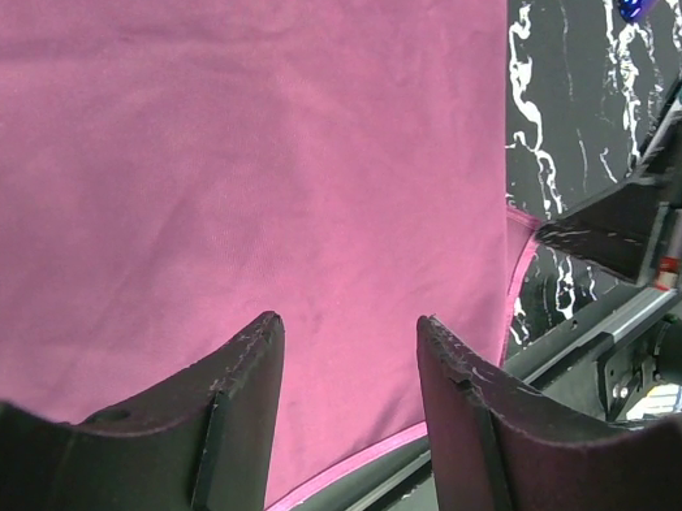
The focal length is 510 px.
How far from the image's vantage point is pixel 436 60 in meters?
0.308

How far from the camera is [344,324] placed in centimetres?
29.3

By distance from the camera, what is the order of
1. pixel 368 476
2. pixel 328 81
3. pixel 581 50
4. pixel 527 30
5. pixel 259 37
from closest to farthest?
pixel 259 37
pixel 328 81
pixel 368 476
pixel 527 30
pixel 581 50

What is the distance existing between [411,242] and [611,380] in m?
0.266

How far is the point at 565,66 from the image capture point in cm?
37.5

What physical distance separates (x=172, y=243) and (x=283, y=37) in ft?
0.380

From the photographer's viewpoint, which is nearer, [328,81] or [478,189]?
[328,81]

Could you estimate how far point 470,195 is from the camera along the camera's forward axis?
13.23 inches

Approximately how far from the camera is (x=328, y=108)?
27.3cm

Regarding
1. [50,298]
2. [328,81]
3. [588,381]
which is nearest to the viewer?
[50,298]

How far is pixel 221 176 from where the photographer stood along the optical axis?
0.807 feet

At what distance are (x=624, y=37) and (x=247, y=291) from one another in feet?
1.238

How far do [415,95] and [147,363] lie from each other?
209 millimetres

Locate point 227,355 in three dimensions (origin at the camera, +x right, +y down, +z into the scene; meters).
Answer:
(-0.024, 0.021, 0.107)

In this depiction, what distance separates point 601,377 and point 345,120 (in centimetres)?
33.6

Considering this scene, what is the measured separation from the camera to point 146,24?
0.726 feet

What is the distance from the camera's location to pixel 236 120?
0.809ft

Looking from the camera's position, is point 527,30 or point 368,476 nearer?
point 368,476

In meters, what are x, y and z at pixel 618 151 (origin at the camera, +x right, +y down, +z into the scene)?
(0.238, -0.089, 0.424)

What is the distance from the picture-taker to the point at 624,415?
466mm

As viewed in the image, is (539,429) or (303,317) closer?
(539,429)

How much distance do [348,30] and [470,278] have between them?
0.579 ft

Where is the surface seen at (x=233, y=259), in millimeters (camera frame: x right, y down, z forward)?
(-53, 2, 254)
